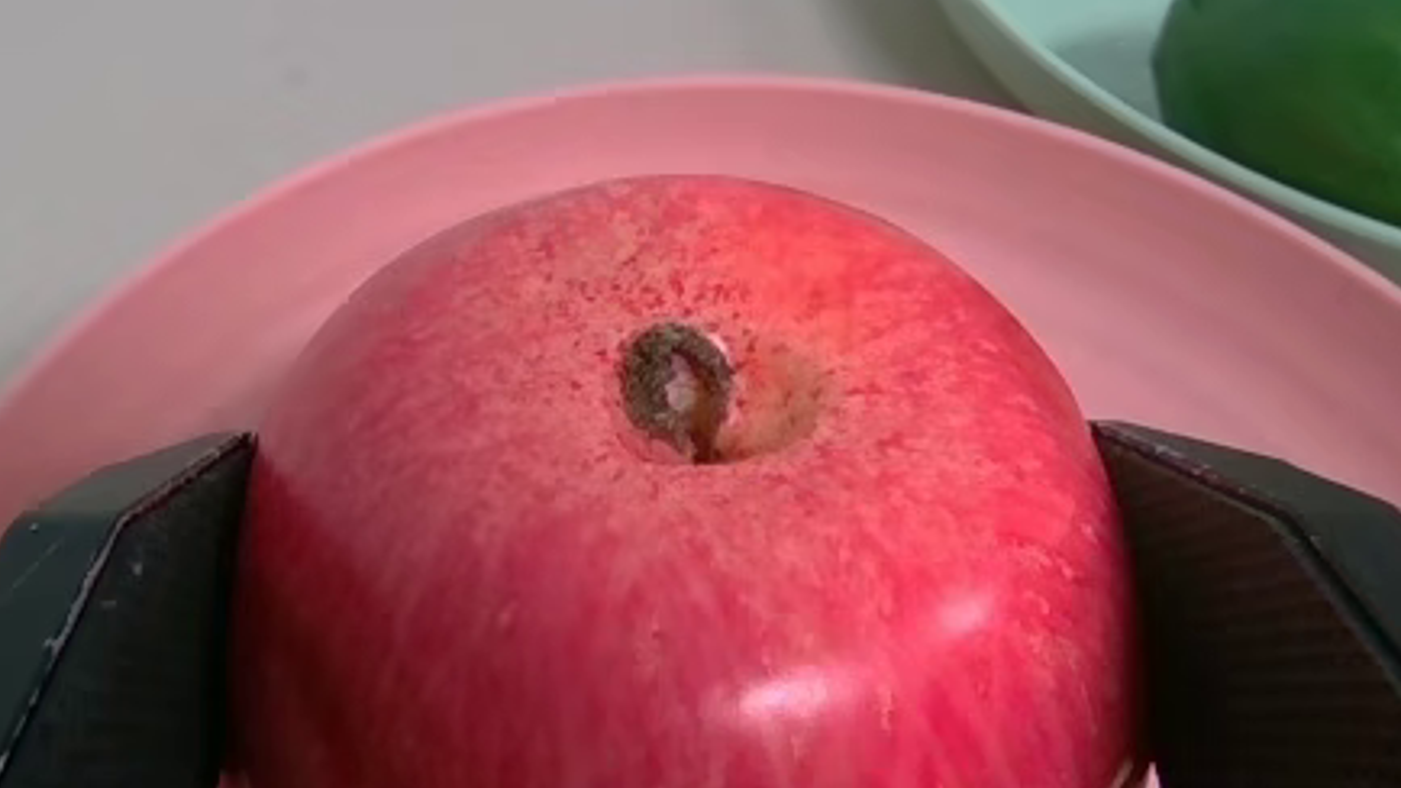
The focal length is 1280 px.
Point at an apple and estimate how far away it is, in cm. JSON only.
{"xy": [689, 776], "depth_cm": 7.0}
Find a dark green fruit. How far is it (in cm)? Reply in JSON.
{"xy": [1383, 56], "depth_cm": 17.0}
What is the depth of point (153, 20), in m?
0.237
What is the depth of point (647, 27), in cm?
23.4
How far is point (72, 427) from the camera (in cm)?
15.8
